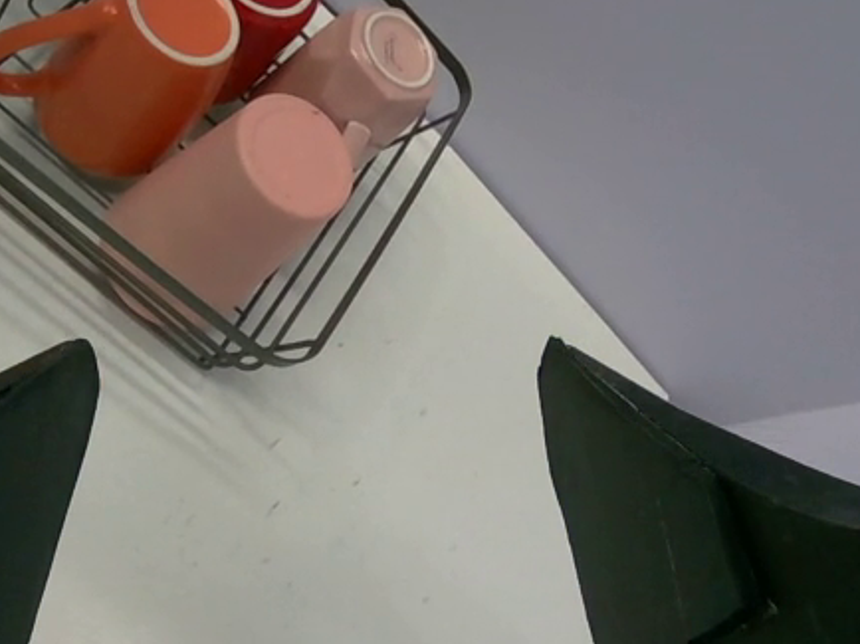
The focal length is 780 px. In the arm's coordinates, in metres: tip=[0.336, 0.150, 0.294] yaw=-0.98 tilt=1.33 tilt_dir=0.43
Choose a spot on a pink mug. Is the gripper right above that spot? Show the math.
Pink mug: at (240, 199)
Going straight down, the gripper lands at: (7, 501)
Error right in the image ≈ 0.047 m
Error up in the image ≈ 0.114 m
Image right, in the arm's axes = (cos(yaw), sin(yaw)) = (cos(-0.98), sin(-0.98)) = (0.557, -0.830)
Image up, in the arm's axes = (-sin(yaw), cos(yaw)) = (0.830, 0.557)
Move = error right × image right + error up × image up = 0.047 × (0.557, -0.830) + 0.114 × (0.830, 0.557) = (0.121, 0.024) m
Goal = tip + move = (0.336, 0.150) + (0.121, 0.024) = (0.457, 0.174) m
Length of the move = √(0.121² + 0.024²) = 0.123 m
Lined up (within 0.02 m)? 0.123 ≥ 0.02, so no
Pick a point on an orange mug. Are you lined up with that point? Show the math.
Orange mug: at (139, 68)
Going straight down, the gripper lands at: (7, 501)
Error right in the image ≈ 0.005 m
Error up in the image ≈ 0.181 m
Image right, in the arm's axes = (cos(yaw), sin(yaw)) = (cos(-0.98), sin(-0.98)) = (0.557, -0.830)
Image up, in the arm's axes = (-sin(yaw), cos(yaw)) = (0.830, 0.557)
Move = error right × image right + error up × image up = 0.005 × (0.557, -0.830) + 0.181 × (0.830, 0.557) = (0.153, 0.097) m
Goal = tip + move = (0.336, 0.150) + (0.153, 0.097) = (0.489, 0.247) m
Length of the move = √(0.153² + 0.097²) = 0.181 m
Lined up (within 0.02 m)? 0.181 ≥ 0.02, so no
